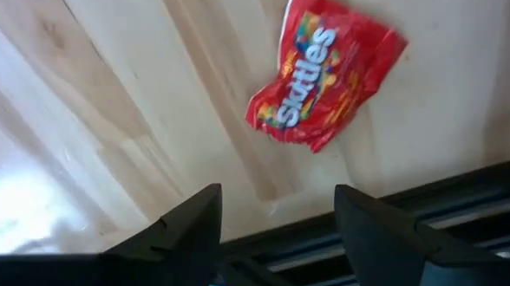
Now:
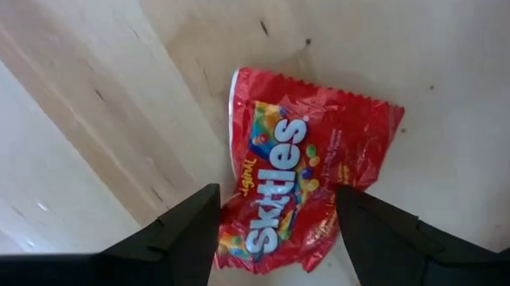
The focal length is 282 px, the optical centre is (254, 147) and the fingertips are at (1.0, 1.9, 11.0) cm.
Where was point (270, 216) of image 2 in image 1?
[296, 99]
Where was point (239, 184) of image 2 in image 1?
[282, 69]
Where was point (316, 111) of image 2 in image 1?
[344, 26]
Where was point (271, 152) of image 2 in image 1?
[308, 49]
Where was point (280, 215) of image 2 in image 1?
[304, 101]
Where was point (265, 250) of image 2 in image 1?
[288, 124]
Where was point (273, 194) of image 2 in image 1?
[303, 80]
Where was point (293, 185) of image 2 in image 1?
[318, 77]
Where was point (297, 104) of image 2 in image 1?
[333, 18]
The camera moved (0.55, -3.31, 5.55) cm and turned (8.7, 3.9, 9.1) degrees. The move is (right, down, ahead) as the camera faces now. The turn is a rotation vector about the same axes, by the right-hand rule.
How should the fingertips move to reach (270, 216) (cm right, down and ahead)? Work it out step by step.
Same point in image 1: (296, 99)
Lens distortion: small
Without the rotation = (296, 99) rotated by (-8.7, -3.9, -9.1) degrees = (272, 138)
Disparity in y = 138 - 216 = -78 px
Pixels from centre = 138 - 147 = -9 px
Depth = (focal length * move down - pixels from centre * move ahead) / disparity = (282 * (-3.31) - (-9) * 5.55) / (-78) = (-933.42 - (-49.95)) / (-78) = -883.47 / (-78) = 11.3 cm
Right of the camera = (x - centre x) * depth / focal length = (270 - 254) * 11.3 / 282 = 0.6 cm
Down from the camera = (y - centre y) * depth / focal length = (216 - 147) * 11.3 / 282 = 2.8 cm
Offset = (right, down, depth) - fingertips = (0.6, 2.8, 11.3) - (1.0, 1.9, 11.0) = (-0.4, 0.9, 0.3) cm
Between the fingers? yes
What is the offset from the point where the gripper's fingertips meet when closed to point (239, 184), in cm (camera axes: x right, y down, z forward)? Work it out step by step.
Same point in image 1: (282, 69)
Lens distortion: small
Without the rotation = (282, 69) rotated by (-8.7, -3.9, -9.1) degrees = (253, 112)
Disparity in y = 112 - 184 = -72 px
Pixels from centre = 112 - 147 = -35 px
Depth = (focal length * move down - pixels from centre * move ahead) / disparity = (282 * (-3.31) - (-35) * 5.55) / (-72) = (-933.42 - (-194.25)) / (-72) = -739.17 / (-72) = 10.3 cm
Right of the camera = (x - centre x) * depth / focal length = (239 - 254) * 10.3 / 282 = -0.5 cm
Down from the camera = (y - centre y) * depth / focal length = (184 - 147) * 10.3 / 282 = 1.4 cm
Offset = (right, down, depth) - fingertips = (-0.5, 1.4, 10.3) - (1.0, 1.9, 11.0) = (-1.5, -0.5, -0.7) cm
Between the fingers? yes
